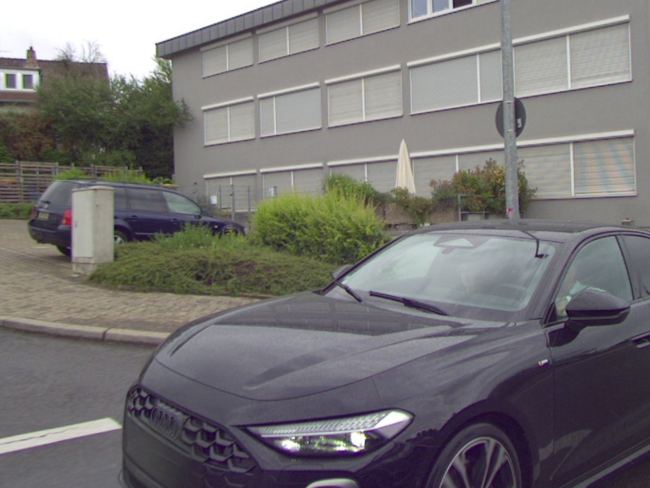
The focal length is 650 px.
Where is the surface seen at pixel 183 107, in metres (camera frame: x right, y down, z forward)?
(-7.03, -6.58, 32.07)

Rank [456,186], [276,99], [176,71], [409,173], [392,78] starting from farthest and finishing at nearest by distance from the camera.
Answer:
1. [176,71]
2. [276,99]
3. [392,78]
4. [409,173]
5. [456,186]

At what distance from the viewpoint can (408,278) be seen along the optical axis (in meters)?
4.69

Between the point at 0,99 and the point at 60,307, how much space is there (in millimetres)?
35071

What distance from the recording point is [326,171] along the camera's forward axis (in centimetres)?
2628

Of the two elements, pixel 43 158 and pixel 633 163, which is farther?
pixel 43 158

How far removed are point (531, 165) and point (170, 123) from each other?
19842 mm

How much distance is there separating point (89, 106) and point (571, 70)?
71.0ft

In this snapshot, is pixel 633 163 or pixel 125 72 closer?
pixel 633 163

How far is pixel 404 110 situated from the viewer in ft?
77.6

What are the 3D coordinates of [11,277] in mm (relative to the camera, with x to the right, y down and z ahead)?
(-4853, 490, 10069)

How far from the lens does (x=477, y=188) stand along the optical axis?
18.0 meters

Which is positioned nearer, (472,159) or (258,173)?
(472,159)

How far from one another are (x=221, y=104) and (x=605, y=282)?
27.8m

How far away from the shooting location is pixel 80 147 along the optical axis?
31.1 meters

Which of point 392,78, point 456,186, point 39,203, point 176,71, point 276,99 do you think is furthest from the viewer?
point 176,71

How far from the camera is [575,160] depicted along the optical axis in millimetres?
19767

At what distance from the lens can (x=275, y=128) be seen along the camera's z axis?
92.3 feet

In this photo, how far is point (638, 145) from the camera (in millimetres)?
18533

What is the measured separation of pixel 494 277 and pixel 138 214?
29.3 ft

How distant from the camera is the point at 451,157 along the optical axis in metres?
22.6

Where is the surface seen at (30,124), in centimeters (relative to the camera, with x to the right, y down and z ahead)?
(-1375, -537, 2998)

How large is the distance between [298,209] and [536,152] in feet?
36.8
